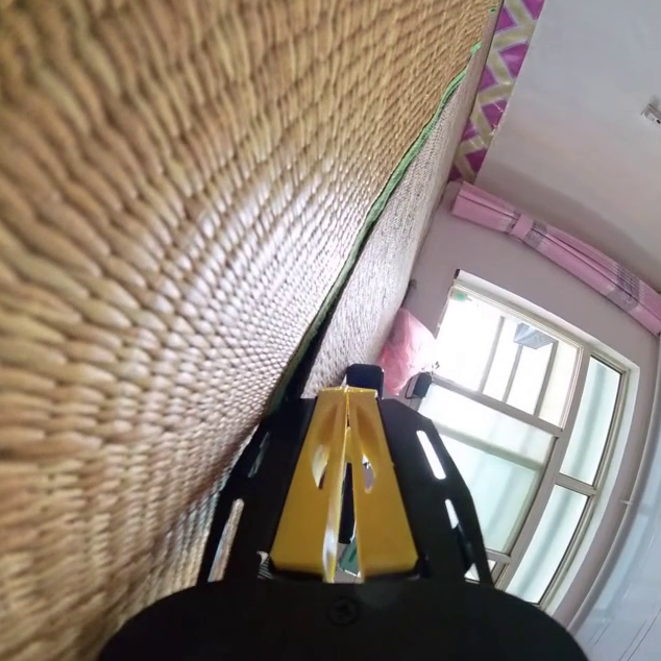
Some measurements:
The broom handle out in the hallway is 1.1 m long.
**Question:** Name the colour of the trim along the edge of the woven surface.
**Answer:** The trim is green.

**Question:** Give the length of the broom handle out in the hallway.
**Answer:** 1.1 m

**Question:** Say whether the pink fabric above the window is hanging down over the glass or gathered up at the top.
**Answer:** The pink fabric is gathered up at the top.

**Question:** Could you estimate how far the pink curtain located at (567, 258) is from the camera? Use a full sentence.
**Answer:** The z-distance from the camera to the pink curtain located at (567, 258) is 1.69 m.

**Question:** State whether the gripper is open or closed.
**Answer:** The gripper is closed.

